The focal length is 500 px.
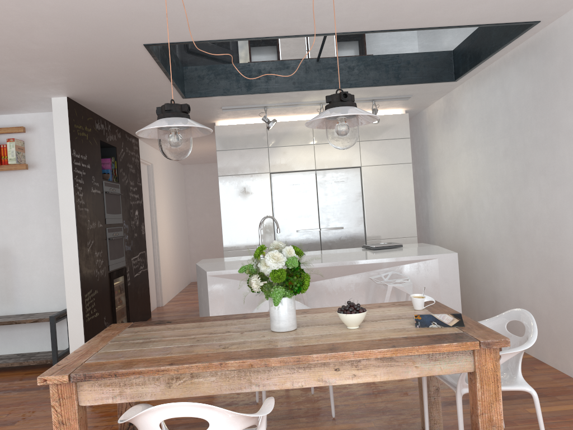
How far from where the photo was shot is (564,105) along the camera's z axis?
3.40 metres

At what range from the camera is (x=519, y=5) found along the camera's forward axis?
312cm

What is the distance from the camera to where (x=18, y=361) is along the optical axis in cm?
468

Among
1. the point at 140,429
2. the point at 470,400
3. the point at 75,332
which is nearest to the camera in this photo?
the point at 140,429

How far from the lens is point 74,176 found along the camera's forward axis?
4521 millimetres

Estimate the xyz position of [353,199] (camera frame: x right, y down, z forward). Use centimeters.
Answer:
(83, -19, 613)

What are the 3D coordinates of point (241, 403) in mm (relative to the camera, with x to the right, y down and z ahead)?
(-316, 1323, 3477)

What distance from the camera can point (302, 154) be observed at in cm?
609

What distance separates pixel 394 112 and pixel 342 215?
1468 mm

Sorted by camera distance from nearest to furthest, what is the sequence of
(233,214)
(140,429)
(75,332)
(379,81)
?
(140,429) < (75,332) < (379,81) < (233,214)

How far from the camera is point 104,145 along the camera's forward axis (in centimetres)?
571

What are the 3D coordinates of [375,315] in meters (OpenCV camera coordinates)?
(0.47, 0.53, 2.63)

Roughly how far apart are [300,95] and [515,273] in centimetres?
264

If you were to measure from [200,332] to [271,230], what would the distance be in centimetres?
359

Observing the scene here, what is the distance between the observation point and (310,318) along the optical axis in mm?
2664

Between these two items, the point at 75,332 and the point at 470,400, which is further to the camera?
the point at 75,332

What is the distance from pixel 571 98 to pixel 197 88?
3.19 m

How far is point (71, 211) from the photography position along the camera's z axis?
4.50 m

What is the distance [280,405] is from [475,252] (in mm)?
2722

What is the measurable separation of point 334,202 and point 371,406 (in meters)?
3.17

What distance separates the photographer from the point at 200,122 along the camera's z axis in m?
6.11

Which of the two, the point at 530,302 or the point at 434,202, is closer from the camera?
the point at 530,302

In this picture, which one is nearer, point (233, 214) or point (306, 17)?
point (306, 17)
